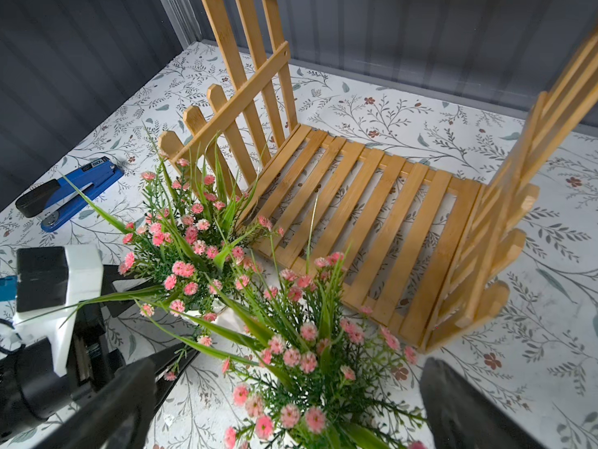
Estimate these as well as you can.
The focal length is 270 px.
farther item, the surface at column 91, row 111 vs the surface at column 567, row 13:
the surface at column 91, row 111
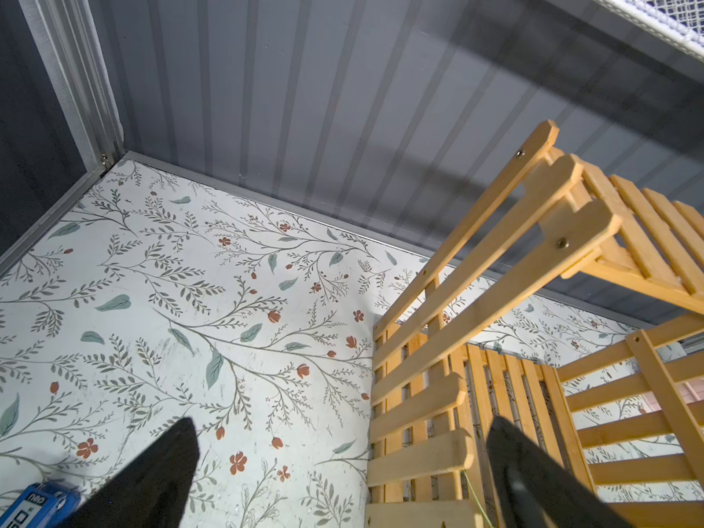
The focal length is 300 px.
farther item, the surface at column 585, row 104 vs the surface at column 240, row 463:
the surface at column 585, row 104
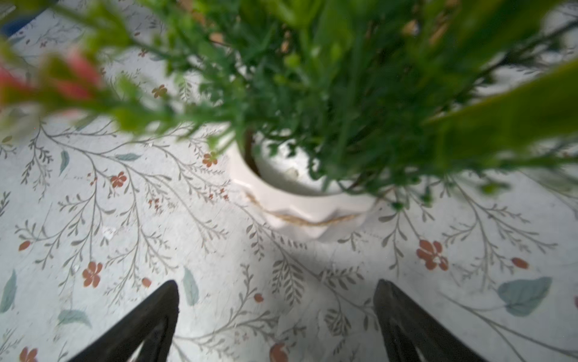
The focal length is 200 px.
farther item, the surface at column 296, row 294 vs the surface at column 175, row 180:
the surface at column 175, row 180
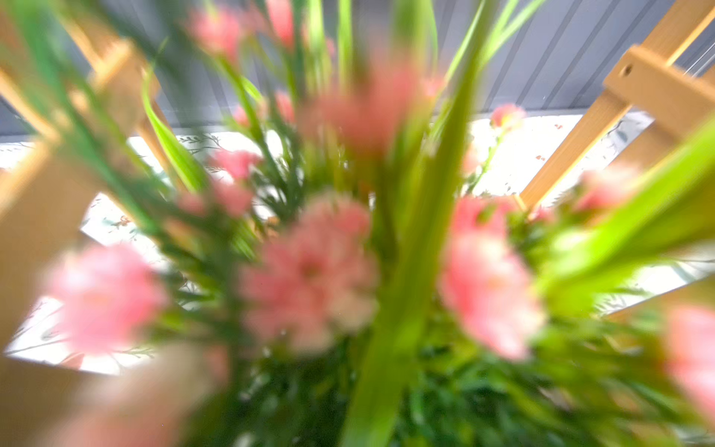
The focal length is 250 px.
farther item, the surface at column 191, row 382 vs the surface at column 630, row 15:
the surface at column 630, row 15
